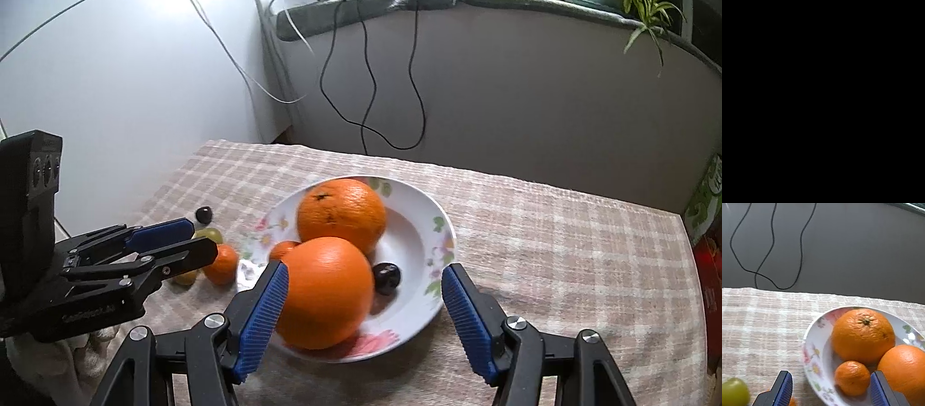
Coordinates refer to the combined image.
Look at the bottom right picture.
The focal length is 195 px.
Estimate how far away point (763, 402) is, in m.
0.086
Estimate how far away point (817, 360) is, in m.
0.206
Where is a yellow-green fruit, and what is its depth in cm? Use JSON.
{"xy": [733, 392], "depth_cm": 15.8}
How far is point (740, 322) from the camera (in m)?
0.251
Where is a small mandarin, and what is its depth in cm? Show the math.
Position in the image: (852, 378)
Edge pixels: (850, 397), (853, 360)
Apparent span = √((853 - 850)² + (397 - 360)²) = 37 px
Actual span ≈ 3.7 cm
Depth = focal length × actual span / apparent span = 195 × 3.7 / 37 = 19.5 cm
